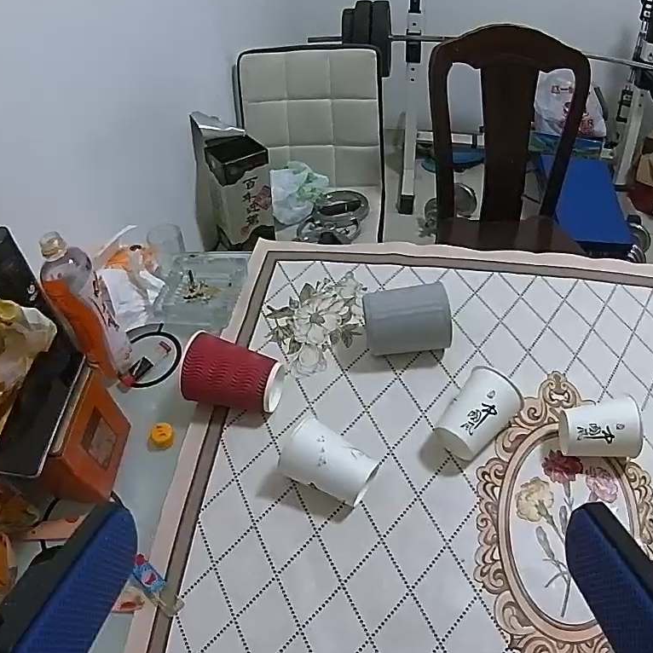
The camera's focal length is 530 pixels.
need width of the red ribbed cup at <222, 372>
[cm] 7.3 cm, roughly.
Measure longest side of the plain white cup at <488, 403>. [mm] It's about 103 mm long.
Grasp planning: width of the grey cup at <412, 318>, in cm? I'd estimate 10.6 cm.
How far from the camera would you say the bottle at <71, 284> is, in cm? Roughly 55.3 cm.
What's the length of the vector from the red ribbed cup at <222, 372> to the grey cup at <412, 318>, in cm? Best guess: 23.2 cm.
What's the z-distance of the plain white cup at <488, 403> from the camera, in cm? About 55.0 cm from the camera.
